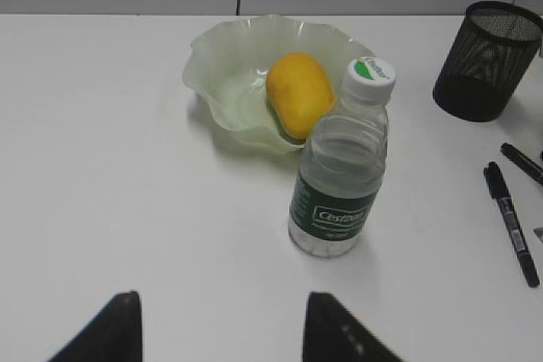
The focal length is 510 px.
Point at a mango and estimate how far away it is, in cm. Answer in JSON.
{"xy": [299, 91], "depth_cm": 50.6}
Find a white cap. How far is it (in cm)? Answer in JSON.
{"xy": [368, 81], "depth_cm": 31.6}
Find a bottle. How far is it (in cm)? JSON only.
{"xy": [342, 159], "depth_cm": 35.3}
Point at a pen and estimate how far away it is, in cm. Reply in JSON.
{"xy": [497, 187], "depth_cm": 48.8}
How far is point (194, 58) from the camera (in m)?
0.534
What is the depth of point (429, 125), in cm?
55.8
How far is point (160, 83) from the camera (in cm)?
58.5
